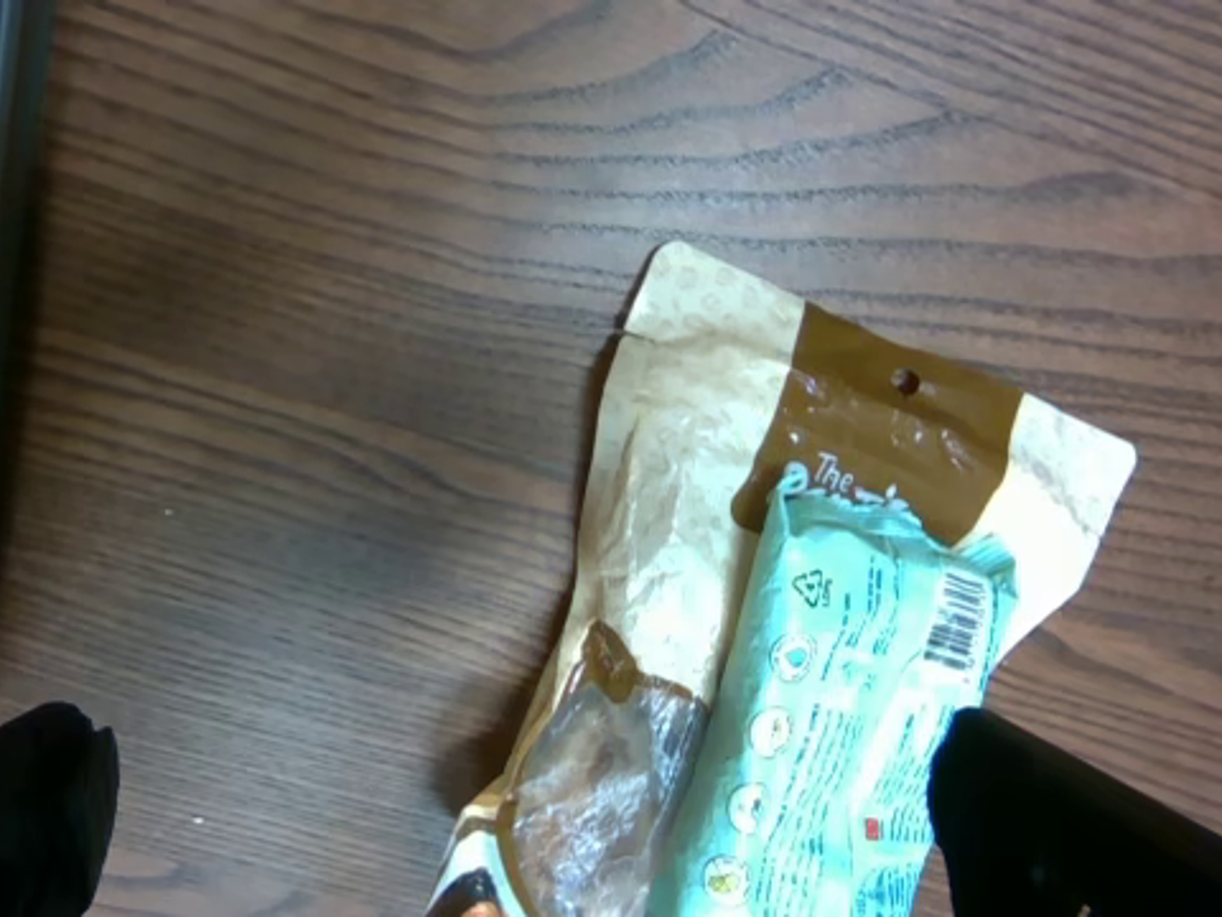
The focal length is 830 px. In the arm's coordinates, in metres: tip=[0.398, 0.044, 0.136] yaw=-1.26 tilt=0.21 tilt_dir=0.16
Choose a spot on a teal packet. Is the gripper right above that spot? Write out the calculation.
Teal packet: at (879, 610)
Where the gripper would land: (477, 454)
Offset right in the image ≈ 0.100 m
Offset up in the image ≈ -0.029 m
Image right, in the arm's axes = (cos(yaw), sin(yaw)) = (cos(-1.26), sin(-1.26)) = (0.306, -0.952)
Image up, in the arm's axes = (-sin(yaw), cos(yaw)) = (0.952, 0.306)
Move = offset right · image right + offset up · image up = 0.100 · (0.306, -0.952) + (-0.029) · (0.952, 0.306) = (0.003, -0.104) m
Target = tip + move = (0.398, 0.044) + (0.003, -0.104) = (0.401, -0.060) m
Distance to move = √(0.003² + (-0.104)²) = 0.104 m
Lined up (within 0.02 m)? 0.104 ≥ 0.02, so no
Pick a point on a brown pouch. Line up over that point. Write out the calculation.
Brown pouch: at (765, 396)
Where the gripper would land: (477, 454)
Offset right in the image ≈ 0.074 m
Offset up in the image ≈ 0.020 m
Image right, in the arm's axes = (cos(yaw), sin(yaw)) = (cos(-1.26), sin(-1.26)) = (0.306, -0.952)
Image up, in the arm's axes = (-sin(yaw), cos(yaw)) = (0.952, 0.306)
Move = offset right · image right + offset up · image up = 0.074 · (0.306, -0.952) + 0.020 · (0.952, 0.306) = (0.042, -0.064) m
Target = tip + move = (0.398, 0.044) + (0.042, -0.064) = (0.440, -0.020) m
Distance to move = √(0.042² + (-0.064)²) = 0.077 m
Lined up already (within 0.02 m)? 0.077 ≥ 0.02, so no
